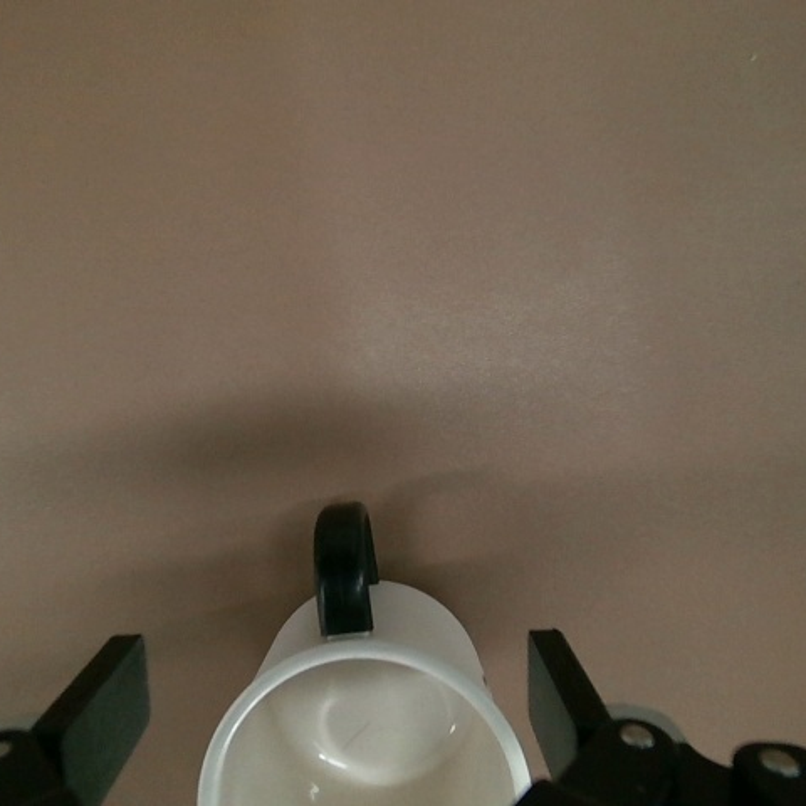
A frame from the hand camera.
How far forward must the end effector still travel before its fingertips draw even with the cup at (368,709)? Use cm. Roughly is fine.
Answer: about 10 centimeters
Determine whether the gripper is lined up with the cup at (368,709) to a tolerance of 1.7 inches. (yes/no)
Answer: no
